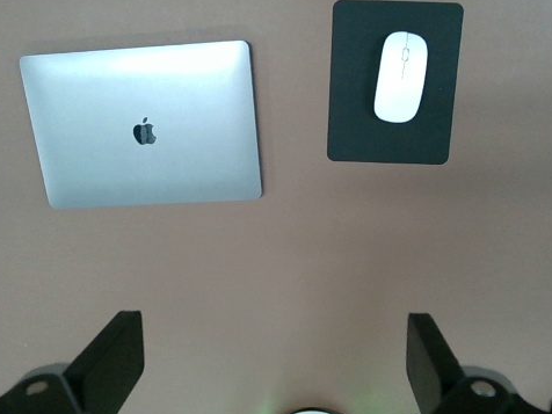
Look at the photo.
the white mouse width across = 6 cm
